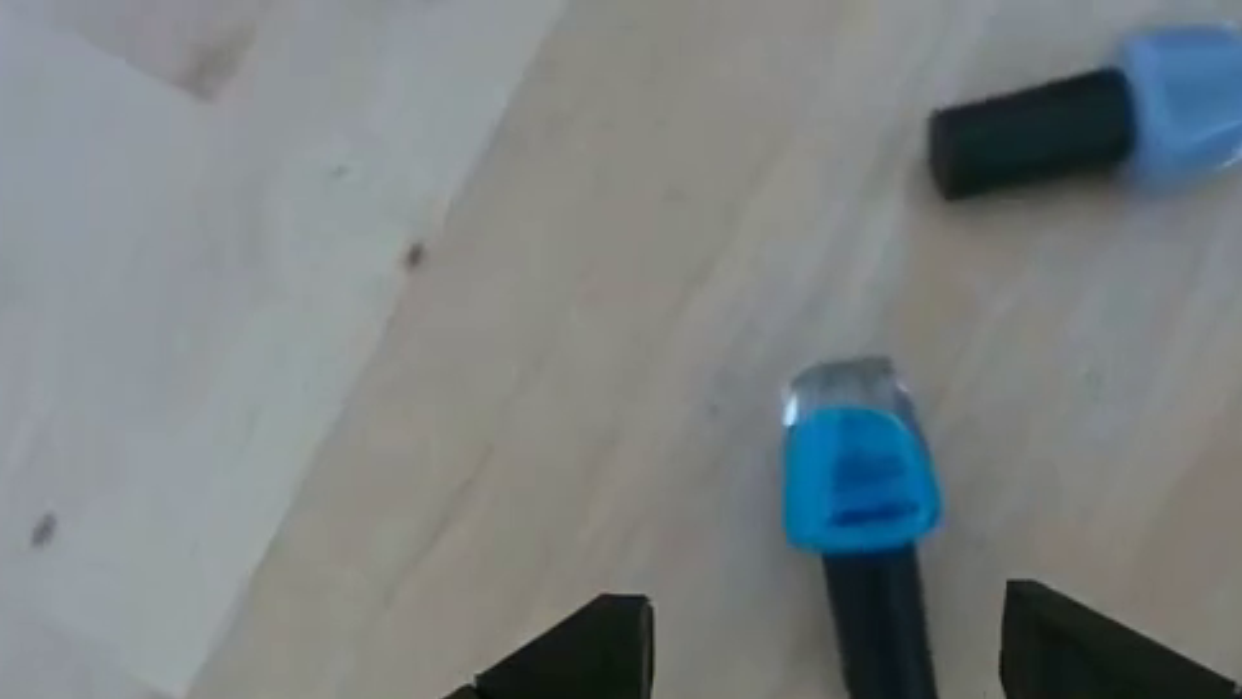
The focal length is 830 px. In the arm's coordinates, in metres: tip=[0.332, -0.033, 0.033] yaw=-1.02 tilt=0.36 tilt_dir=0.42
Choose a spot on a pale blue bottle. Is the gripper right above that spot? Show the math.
Pale blue bottle: pixel (1125, 121)
Where the gripper would land: (790, 568)
Error right in the image ≈ 0.055 m
Error up in the image ≈ 0.076 m
Image right, in the arm's axes = (cos(yaw), sin(yaw)) = (cos(-1.02), sin(-1.02)) = (0.523, -0.852)
Image up, in the arm's axes = (-sin(yaw), cos(yaw)) = (0.852, 0.523)
Move = error right * image right + error up * image up = 0.055 * (0.523, -0.852) + 0.076 * (0.852, 0.523) = (0.094, -0.007) m
Goal = tip + move = (0.332, -0.033) + (0.094, -0.007) = (0.426, -0.040) m
Distance to move = sqrt(0.094^2 + (-0.007)^2) = 0.094 m
Lined up (within 0.02 m)? 0.094 >= 0.02, so no
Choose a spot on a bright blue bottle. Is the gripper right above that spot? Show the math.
Bright blue bottle: pixel (861, 515)
Where the gripper would land: (790, 568)
Error right in the image ≈ 0.010 m
Error up in the image ≈ 0.010 m
Image right, in the arm's axes = (cos(yaw), sin(yaw)) = (cos(-1.02), sin(-1.02)) = (0.523, -0.852)
Image up, in the arm's axes = (-sin(yaw), cos(yaw)) = (0.852, 0.523)
Move = error right * image right + error up * image up = 0.010 * (0.523, -0.852) + 0.010 * (0.852, 0.523) = (0.014, -0.003) m
Goal = tip + move = (0.332, -0.033) + (0.014, -0.003) = (0.346, -0.036) m
Distance to move = sqrt(0.014^2 + (-0.003)^2) = 0.014 m
Lined up (within 0.02 m)? 0.014 < 0.02, so yes
